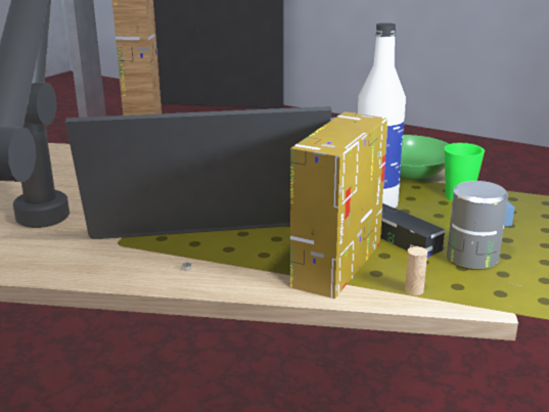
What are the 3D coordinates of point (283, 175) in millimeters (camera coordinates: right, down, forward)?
(14, -46, 1054)

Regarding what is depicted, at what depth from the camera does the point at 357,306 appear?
2.995ft

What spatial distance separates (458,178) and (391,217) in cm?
19.0

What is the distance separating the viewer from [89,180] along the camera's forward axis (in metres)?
1.009

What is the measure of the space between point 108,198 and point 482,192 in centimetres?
53.4

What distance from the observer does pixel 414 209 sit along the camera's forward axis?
1.192 m

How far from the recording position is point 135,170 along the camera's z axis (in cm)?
100.7

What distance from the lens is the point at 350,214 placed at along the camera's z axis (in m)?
0.919

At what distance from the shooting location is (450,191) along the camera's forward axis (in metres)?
1.215

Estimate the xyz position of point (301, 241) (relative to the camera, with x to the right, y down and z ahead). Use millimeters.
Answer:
(35, 47, 919)

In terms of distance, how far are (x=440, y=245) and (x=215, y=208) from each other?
34.3cm

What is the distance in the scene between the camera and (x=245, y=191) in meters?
1.067

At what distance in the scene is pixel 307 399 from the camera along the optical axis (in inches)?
69.23

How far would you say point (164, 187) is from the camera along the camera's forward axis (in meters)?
1.038

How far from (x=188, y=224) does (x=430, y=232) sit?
36.9 cm

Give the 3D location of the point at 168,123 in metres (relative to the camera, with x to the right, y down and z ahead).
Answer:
(-0.143, -0.112, 0.957)
